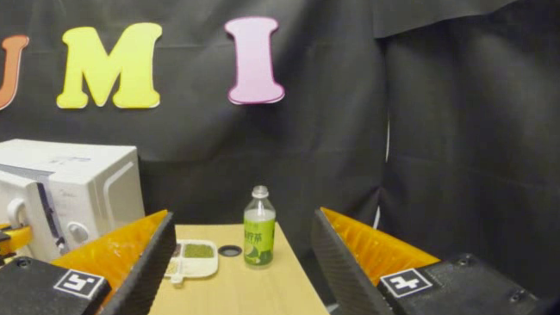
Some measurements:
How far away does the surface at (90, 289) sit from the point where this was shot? Around 66 mm
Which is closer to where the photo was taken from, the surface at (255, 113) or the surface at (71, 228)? The surface at (71, 228)
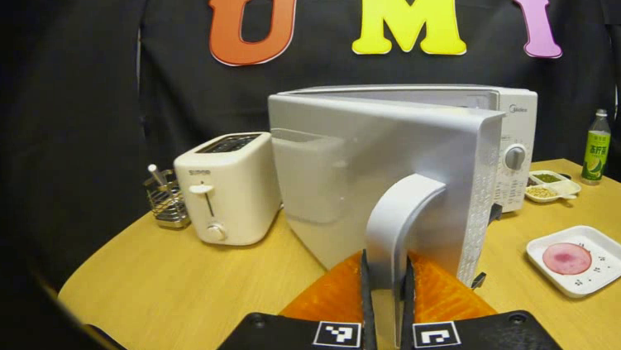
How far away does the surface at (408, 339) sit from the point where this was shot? Around 64 mm
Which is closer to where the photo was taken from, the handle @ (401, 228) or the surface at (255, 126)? The handle @ (401, 228)
